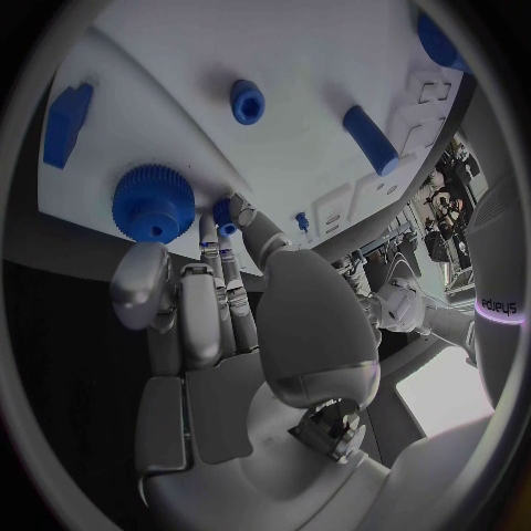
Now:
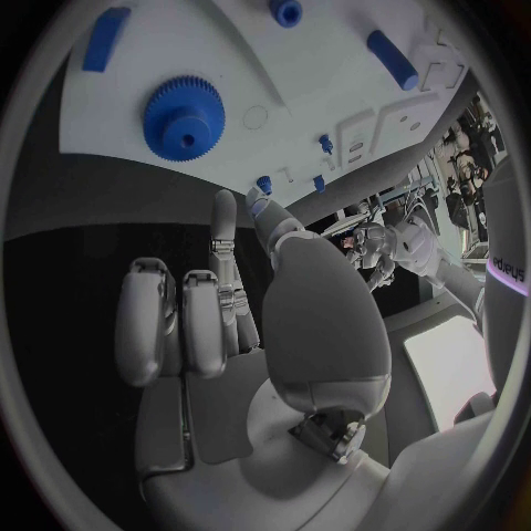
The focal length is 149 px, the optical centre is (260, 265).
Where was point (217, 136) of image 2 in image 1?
[187, 224]
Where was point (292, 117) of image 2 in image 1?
[266, 200]
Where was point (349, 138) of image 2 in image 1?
[325, 213]
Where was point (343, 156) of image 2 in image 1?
[320, 228]
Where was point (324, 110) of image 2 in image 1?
[299, 190]
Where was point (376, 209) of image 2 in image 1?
[358, 262]
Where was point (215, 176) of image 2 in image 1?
[190, 252]
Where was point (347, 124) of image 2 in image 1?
[323, 201]
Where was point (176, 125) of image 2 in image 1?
[142, 218]
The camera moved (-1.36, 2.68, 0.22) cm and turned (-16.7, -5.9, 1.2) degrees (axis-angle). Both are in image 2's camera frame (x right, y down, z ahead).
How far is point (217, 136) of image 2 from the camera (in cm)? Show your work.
Match in image 1: (187, 224)
Lens distortion: too large to triangulate
Depth ≈ 9.9 cm
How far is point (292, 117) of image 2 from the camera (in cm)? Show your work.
Match in image 1: (266, 200)
Lens distortion: too large to triangulate
Depth ≈ 11.9 cm
